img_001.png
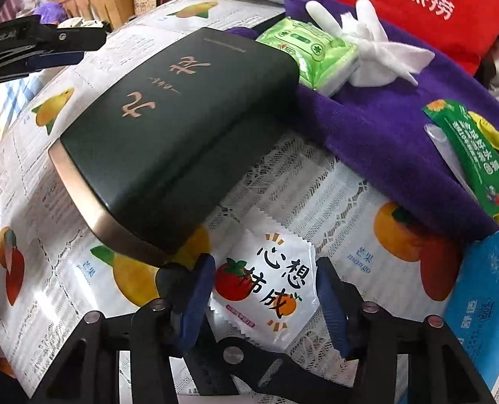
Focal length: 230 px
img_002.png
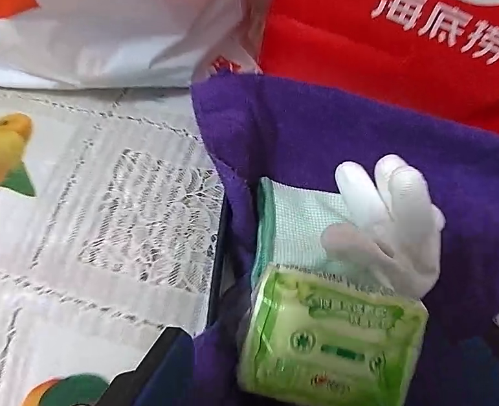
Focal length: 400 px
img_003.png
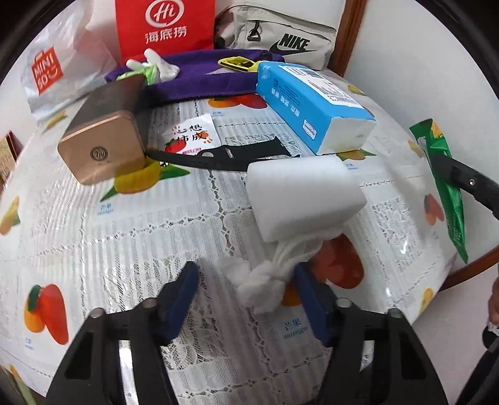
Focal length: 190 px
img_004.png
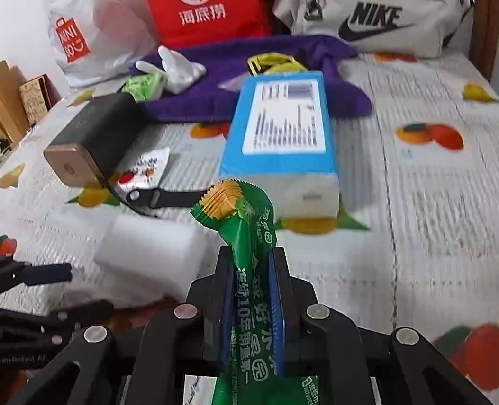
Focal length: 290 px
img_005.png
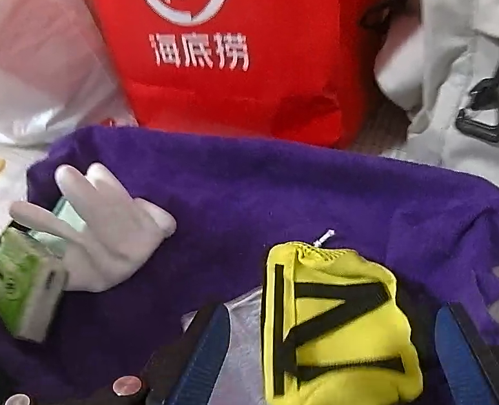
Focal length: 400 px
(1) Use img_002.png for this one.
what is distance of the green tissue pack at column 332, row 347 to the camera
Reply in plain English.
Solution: Somewhere near 14.5 centimeters.
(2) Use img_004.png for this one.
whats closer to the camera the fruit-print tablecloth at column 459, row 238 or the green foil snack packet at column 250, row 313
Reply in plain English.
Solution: The green foil snack packet is nearer the lens.
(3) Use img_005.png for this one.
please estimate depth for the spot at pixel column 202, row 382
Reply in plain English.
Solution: Roughly 8.9 centimeters from the viewpoint.
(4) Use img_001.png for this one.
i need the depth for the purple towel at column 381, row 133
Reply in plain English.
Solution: 11.0 centimeters, roughly.
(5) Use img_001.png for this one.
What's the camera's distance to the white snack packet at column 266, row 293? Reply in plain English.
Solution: It's roughly 11.8 centimeters from the lens.
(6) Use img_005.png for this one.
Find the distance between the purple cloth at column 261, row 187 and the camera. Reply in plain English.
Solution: Close to 29.0 centimeters.
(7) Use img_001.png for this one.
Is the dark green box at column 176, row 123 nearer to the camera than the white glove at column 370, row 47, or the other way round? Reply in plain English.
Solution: The closer one is the dark green box.
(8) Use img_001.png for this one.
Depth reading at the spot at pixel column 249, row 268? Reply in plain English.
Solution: Roughly 12.3 centimeters from the viewpoint.
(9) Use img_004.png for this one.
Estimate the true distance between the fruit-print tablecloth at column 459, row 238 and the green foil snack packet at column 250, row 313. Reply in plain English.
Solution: It's about 19.9 centimeters.
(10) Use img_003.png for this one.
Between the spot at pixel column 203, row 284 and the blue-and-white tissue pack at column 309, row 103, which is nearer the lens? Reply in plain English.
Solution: The spot at pixel column 203, row 284, I think.
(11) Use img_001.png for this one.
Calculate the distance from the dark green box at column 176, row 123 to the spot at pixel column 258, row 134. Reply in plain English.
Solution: approx 4.5 centimeters
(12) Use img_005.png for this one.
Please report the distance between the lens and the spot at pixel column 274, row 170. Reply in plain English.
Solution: That's 28.3 centimeters.
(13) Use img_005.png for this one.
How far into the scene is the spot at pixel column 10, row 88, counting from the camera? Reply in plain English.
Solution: 32.9 centimeters from the camera.
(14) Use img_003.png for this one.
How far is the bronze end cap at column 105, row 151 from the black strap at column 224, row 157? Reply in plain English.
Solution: Close to 11.4 centimeters.
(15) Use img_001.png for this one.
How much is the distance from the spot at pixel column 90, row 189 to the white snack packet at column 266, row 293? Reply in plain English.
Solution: Looks like 9.8 centimeters.
